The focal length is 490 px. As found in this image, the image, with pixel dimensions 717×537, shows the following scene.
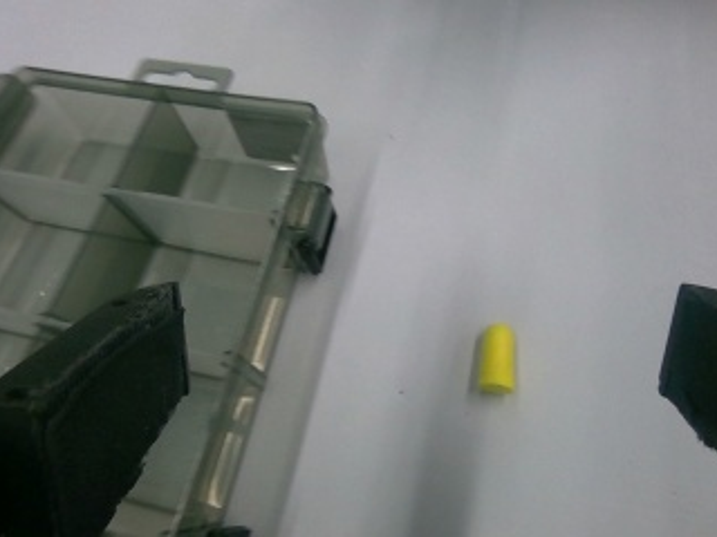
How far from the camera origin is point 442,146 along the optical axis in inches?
8.68

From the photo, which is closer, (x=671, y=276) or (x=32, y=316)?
(x=32, y=316)

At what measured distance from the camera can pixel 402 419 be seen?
0.572 feet

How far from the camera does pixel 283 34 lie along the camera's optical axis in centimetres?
25.9

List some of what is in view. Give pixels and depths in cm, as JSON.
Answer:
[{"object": "grey compartment box", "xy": [133, 224], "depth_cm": 19.1}, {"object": "small yellow cylinder", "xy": [494, 361], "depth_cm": 16.8}]

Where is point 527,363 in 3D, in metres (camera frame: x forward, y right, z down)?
(0.178, 0.063, 0.035)

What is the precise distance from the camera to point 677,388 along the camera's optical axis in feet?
0.270

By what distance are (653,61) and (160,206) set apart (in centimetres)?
23.5

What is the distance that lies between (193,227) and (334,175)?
0.067 metres

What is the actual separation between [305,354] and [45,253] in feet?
0.405

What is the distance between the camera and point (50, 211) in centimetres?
20.3

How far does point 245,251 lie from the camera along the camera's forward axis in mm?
194

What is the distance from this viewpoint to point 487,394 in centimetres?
17.5

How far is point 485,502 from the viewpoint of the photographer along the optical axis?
16.1 cm

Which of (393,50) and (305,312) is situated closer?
(305,312)

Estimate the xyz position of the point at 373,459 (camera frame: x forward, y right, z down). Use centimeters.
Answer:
(17.0, 0.5, 6.7)

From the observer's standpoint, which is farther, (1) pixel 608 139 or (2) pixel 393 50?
(2) pixel 393 50

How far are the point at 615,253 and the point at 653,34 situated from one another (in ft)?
0.423
